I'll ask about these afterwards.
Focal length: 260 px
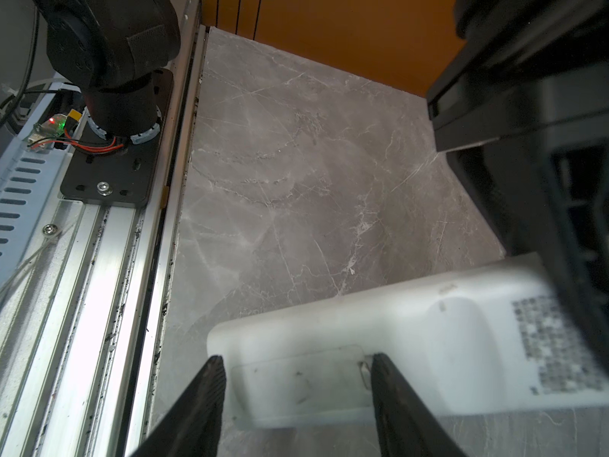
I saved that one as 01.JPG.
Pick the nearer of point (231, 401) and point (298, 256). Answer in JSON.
{"result": "point (231, 401)"}
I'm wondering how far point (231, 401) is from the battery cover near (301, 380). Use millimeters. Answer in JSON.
{"result_mm": 35}
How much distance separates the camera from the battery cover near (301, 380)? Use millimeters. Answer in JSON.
{"result_mm": 103}
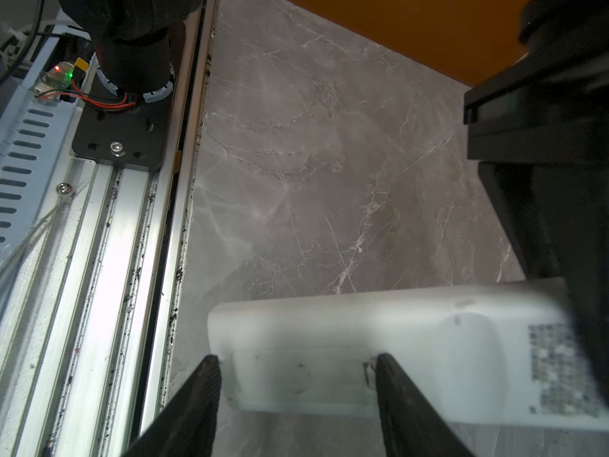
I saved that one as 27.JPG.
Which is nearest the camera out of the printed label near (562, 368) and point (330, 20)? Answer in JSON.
{"result": "printed label near (562, 368)"}
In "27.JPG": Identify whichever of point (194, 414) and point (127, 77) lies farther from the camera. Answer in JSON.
{"result": "point (127, 77)"}
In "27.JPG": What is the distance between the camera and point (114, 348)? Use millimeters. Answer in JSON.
{"result_mm": 200}
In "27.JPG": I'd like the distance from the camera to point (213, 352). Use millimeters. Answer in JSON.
{"result_mm": 115}
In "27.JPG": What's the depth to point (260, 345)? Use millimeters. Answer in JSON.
{"result_mm": 108}
